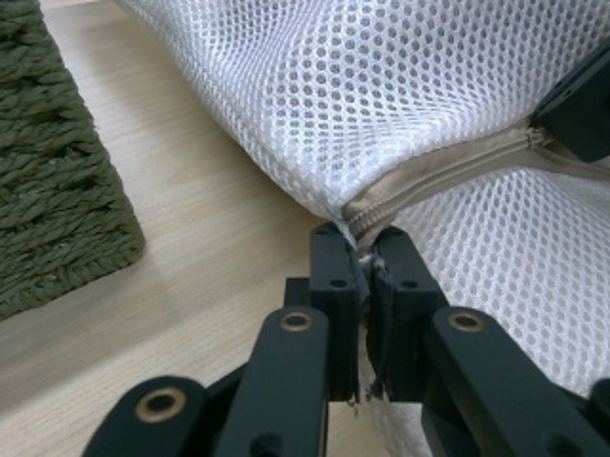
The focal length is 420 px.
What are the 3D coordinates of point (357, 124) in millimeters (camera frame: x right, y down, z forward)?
(15, -29, 115)

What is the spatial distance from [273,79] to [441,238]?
0.07m

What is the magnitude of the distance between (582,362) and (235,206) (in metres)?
0.14

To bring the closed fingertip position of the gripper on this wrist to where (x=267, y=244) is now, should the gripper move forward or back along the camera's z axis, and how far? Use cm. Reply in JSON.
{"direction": "forward", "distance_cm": 6.7}

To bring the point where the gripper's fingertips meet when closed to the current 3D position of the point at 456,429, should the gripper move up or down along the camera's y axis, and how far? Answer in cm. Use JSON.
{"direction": "down", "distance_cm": 2.4}

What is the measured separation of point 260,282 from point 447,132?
0.303 ft

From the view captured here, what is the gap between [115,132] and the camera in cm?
22.7

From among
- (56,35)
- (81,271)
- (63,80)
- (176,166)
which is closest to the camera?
(63,80)

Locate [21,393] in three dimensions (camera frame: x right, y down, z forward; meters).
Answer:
(-0.090, 0.052, 0.134)

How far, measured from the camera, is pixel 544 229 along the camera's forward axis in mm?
138

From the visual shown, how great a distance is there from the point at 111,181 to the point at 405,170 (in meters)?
0.10

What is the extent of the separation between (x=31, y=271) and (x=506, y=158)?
0.16 metres

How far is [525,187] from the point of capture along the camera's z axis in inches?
5.61

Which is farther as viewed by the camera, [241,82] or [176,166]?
[176,166]

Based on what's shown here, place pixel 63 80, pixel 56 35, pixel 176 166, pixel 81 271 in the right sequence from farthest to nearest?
pixel 56 35 → pixel 176 166 → pixel 81 271 → pixel 63 80

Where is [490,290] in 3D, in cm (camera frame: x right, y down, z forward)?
(5.0, 1.7, 11.0)

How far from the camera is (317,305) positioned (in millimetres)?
78

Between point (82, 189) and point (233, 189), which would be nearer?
point (82, 189)

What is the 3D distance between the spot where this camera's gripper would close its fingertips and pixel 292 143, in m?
0.04

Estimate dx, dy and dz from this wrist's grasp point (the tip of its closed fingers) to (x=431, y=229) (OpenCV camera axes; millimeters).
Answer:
(21, -7, 0)

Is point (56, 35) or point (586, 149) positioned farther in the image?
point (56, 35)

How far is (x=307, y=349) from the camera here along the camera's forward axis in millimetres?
63

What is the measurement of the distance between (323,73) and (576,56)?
9.6cm

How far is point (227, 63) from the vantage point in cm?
16.0

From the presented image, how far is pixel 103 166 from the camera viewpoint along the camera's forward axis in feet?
0.44

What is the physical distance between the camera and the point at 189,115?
24.2 cm

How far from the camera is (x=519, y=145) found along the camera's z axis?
0.14 meters
